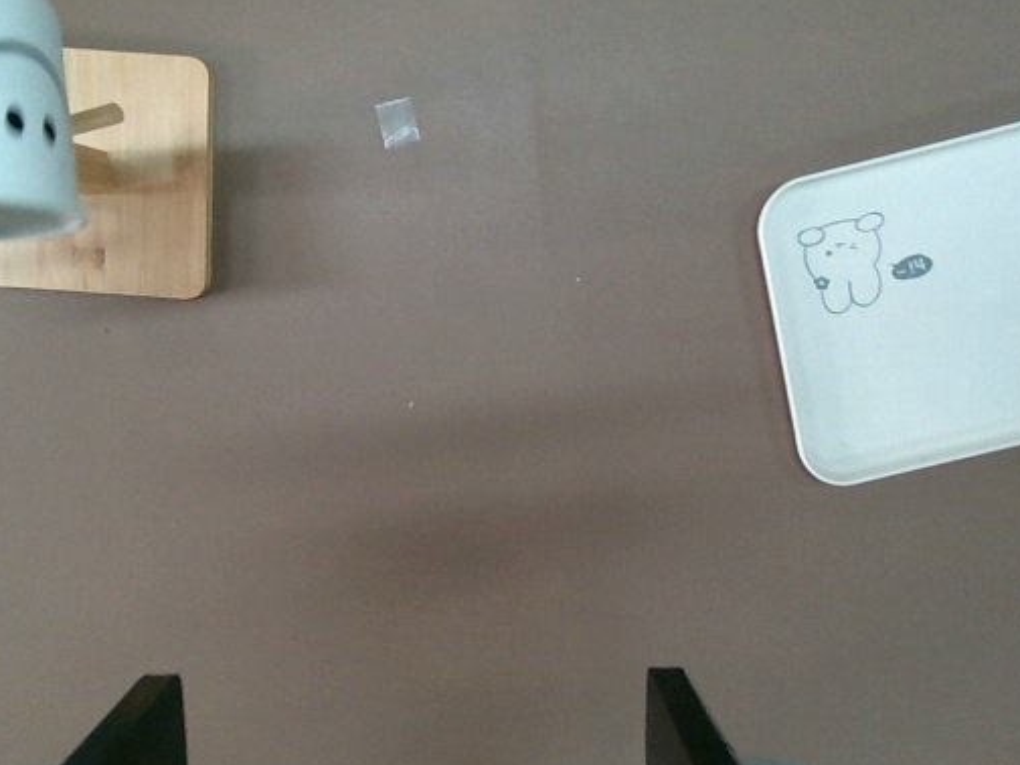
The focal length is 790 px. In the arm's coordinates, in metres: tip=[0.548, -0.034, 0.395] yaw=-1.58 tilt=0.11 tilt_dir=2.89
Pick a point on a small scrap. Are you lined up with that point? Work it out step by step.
Small scrap: pixel (399, 124)
Where the gripper would land: (469, 373)
Gap right in the image ≈ -0.046 m
Gap up in the image ≈ 0.171 m
Image right, in the arm's axes = (cos(yaw), sin(yaw)) = (cos(-1.58), sin(-1.58)) = (-0.009, -1.000)
Image up, in the arm's axes = (-sin(yaw), cos(yaw)) = (1.000, -0.009)
Move = gap right × image right + gap up × image up = -0.046 × (-0.009, -1.000) + 0.171 × (1.000, -0.009) = (0.171, 0.044) m
New position = tip + move = (0.548, -0.034) + (0.171, 0.044) = (0.719, 0.010) m
Distance to move = √(0.171² + 0.044²) = 0.177 m
Lined up (within 0.02 m)? 0.177 ≥ 0.02, so no
